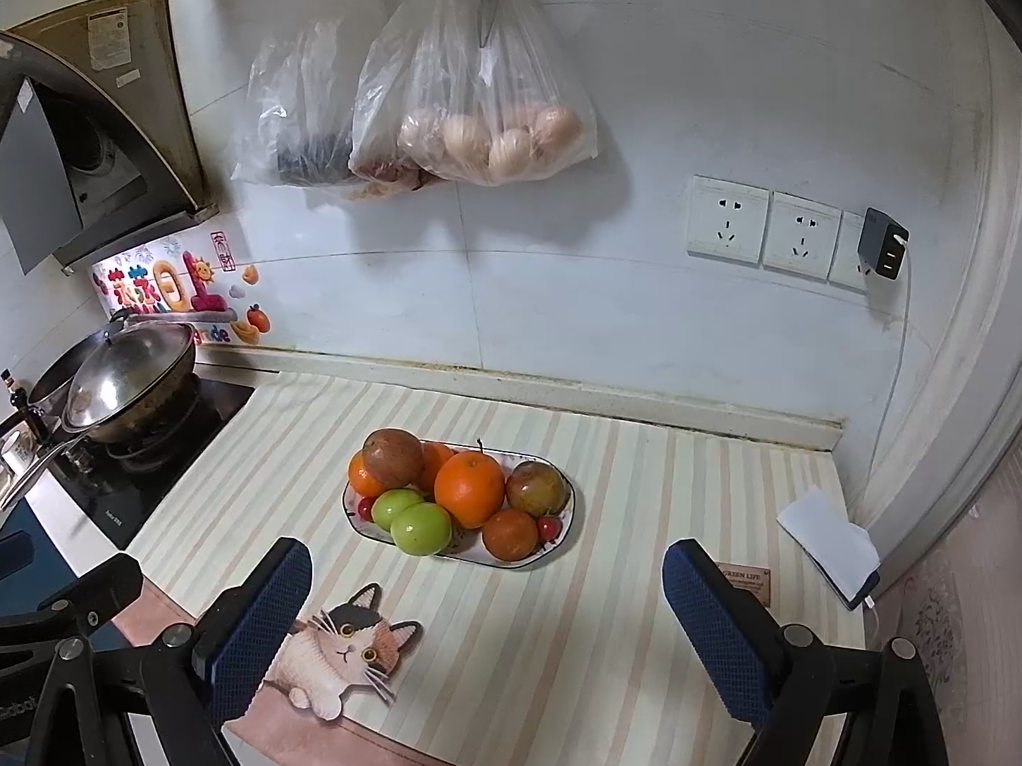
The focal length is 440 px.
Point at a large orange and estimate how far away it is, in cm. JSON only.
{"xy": [471, 482], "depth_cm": 45.2}
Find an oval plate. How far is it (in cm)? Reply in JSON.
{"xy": [466, 545], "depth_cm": 47.1}
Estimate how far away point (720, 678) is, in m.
0.073
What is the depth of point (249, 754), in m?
0.299
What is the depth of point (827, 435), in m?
0.493
